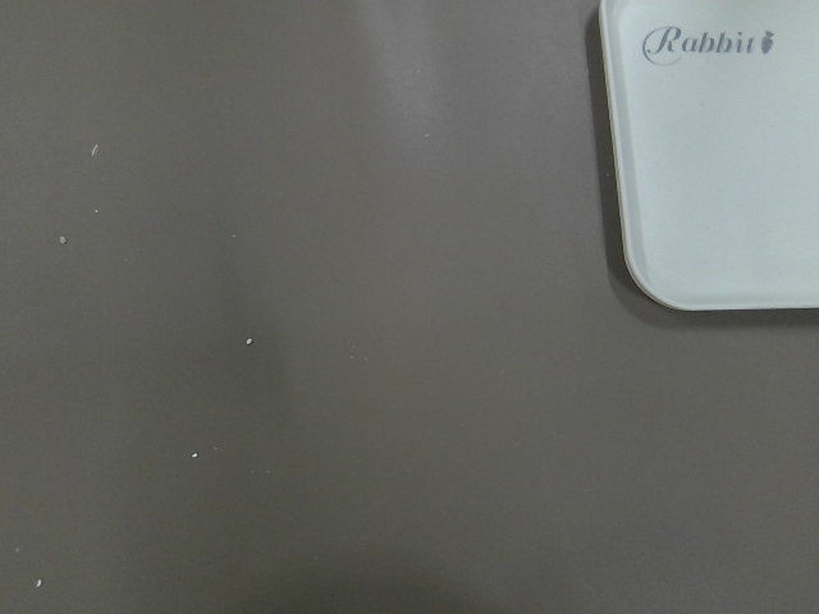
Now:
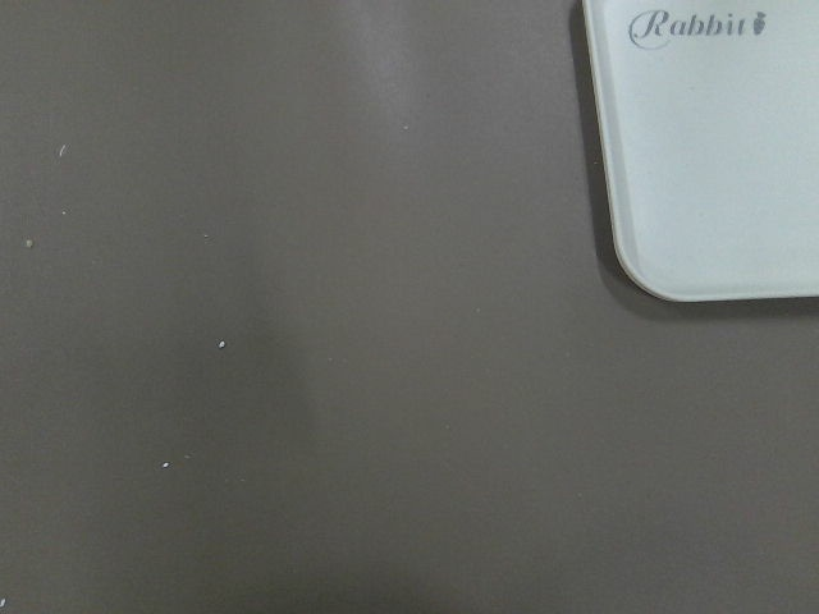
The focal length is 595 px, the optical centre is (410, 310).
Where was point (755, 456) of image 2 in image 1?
[752, 457]
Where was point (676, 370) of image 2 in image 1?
[679, 374]
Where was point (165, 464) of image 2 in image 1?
[194, 455]
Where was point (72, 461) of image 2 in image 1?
[104, 450]
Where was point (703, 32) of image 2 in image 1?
[713, 49]
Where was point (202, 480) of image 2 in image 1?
[229, 470]
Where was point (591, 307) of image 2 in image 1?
[601, 313]
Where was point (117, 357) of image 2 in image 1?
[147, 352]
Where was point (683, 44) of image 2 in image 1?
[694, 60]
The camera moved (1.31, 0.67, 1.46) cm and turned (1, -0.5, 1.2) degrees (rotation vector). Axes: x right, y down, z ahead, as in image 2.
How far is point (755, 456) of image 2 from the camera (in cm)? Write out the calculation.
In image 1: (752, 457)
Lens distortion: small
Without the rotation = (752, 457) rotated by (-1, 0.5, -1.2) degrees = (764, 462)
Disparity in x = 764 − 755 = 9 px, too small to triangulate
Estimated depth ≈ 30.6 cm
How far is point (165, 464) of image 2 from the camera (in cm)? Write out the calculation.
In image 1: (194, 455)
Lens distortion: small
Without the rotation = (194, 455) rotated by (-1, 0.5, -1.2) degrees = (202, 470)
Disparity in x = 202 − 165 = 37 px
Pixels from centre = 202 − 410 = -208 px
Depth = (focal length × move right − pixels from centre × move ahead) ÷ disparity = (595 × 1.31 − (-208) × 1.46) ÷ 37 = (779.45 − (-303.68)) ÷ 37 = 1083.13 ÷ 37 = 29.3 cm
